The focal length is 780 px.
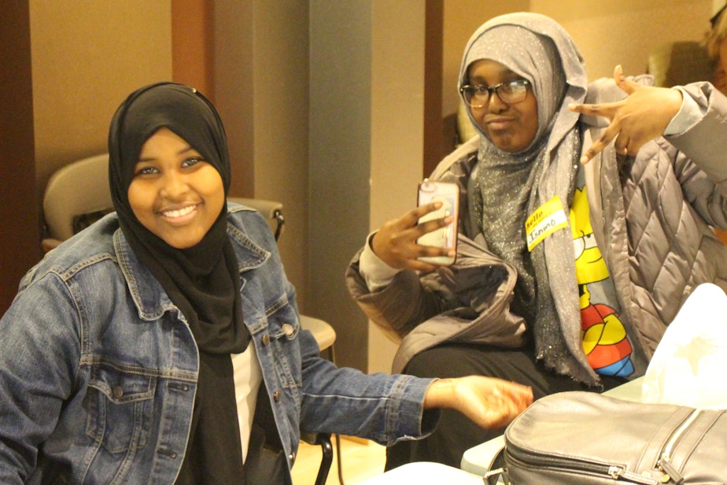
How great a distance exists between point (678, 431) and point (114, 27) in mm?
2490

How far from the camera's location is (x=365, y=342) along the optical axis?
10.2 feet

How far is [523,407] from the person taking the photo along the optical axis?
1342 millimetres

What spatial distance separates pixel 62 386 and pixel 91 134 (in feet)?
5.97

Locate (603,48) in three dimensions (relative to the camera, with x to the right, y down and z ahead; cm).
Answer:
(88, -71, 286)

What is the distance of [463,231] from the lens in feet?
6.88

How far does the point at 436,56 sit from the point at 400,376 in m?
2.15

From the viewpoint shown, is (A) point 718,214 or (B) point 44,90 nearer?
(A) point 718,214

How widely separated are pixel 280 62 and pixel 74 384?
7.02ft

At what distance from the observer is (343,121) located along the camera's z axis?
3.07m

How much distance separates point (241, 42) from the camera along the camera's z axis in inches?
119

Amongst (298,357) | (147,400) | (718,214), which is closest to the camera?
(147,400)

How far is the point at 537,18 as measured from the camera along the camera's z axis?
1.99m

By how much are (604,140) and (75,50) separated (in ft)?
6.08

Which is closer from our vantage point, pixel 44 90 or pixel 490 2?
pixel 44 90

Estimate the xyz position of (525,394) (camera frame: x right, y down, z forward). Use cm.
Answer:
(28, 26, 134)

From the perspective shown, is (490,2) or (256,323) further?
(490,2)

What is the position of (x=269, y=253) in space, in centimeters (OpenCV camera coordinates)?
(-18, 2, 149)

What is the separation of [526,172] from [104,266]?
3.79 feet

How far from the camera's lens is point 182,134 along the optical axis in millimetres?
1299

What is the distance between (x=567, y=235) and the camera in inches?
71.6

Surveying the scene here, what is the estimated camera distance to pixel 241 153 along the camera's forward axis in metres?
3.09

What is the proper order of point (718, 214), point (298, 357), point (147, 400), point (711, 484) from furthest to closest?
point (718, 214)
point (298, 357)
point (147, 400)
point (711, 484)
